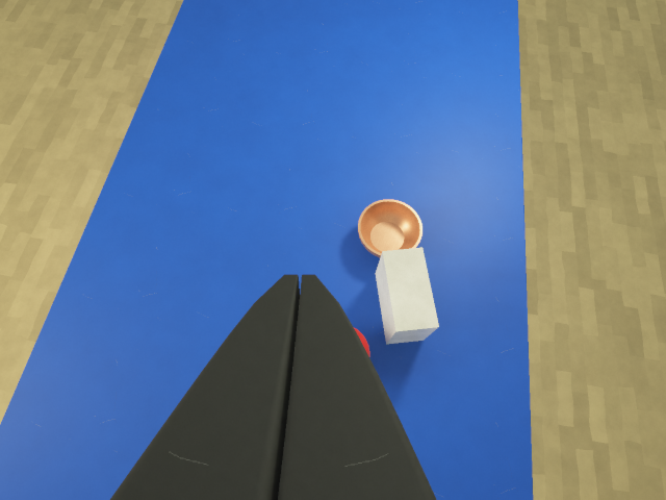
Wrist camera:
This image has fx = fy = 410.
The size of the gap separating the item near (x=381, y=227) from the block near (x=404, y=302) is 7 mm.
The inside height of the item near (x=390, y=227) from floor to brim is 29 mm.
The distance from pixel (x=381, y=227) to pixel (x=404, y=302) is 146 mm.
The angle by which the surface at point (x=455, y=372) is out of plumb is 90 deg.
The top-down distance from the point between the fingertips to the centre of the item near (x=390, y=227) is 217 mm.
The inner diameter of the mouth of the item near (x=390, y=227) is 78 mm.
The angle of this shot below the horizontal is 67 deg.
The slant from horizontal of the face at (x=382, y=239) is 0 deg.
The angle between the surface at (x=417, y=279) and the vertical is 90 deg.
